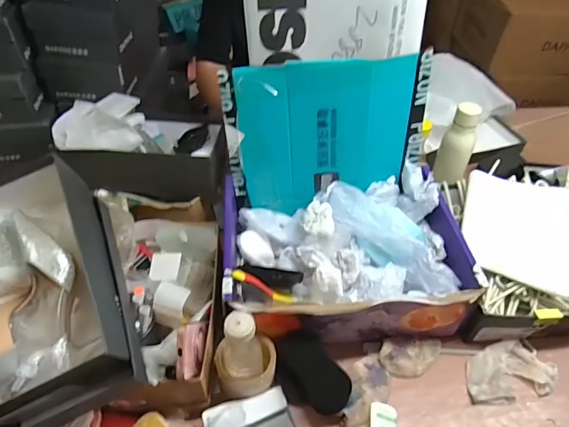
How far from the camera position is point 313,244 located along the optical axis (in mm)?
754

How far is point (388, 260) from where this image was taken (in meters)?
0.751

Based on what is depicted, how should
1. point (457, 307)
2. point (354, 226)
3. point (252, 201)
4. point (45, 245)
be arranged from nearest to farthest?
point (45, 245)
point (457, 307)
point (354, 226)
point (252, 201)

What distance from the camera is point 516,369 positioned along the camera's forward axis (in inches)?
27.87

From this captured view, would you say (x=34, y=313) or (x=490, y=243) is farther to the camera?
(x=490, y=243)

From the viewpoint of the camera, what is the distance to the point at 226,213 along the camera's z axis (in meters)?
0.742

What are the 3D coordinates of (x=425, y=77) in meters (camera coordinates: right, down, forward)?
(0.239, -0.230, 0.725)

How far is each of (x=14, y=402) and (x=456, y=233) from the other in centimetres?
68.2

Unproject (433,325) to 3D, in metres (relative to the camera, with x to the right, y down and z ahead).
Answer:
(0.244, 0.184, 0.705)

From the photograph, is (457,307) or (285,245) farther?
(285,245)

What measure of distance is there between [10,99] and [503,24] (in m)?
2.055

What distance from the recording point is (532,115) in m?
1.358

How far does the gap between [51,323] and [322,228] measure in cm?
43.7

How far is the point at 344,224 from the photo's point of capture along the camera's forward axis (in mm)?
773

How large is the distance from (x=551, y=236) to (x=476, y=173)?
0.625 ft

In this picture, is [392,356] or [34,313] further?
[392,356]

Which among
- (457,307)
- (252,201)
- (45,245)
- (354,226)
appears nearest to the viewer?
(45,245)

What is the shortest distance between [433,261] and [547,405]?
285 mm

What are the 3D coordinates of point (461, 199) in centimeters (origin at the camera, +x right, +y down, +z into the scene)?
(36.3, -2.9, 87.7)

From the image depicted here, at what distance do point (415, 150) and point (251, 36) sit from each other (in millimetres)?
366

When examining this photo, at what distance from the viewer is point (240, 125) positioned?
754 millimetres

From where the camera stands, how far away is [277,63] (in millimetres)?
699

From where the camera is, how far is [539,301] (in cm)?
74.6
